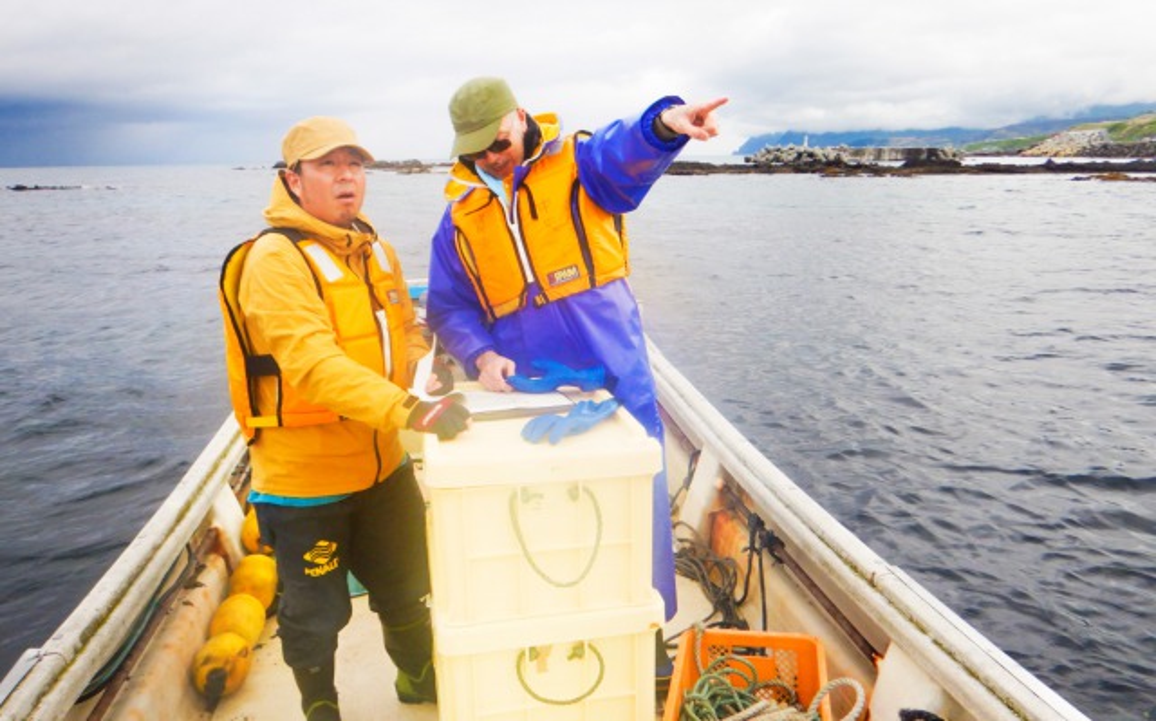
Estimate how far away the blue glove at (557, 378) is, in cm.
259.8
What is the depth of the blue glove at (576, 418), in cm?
202.9
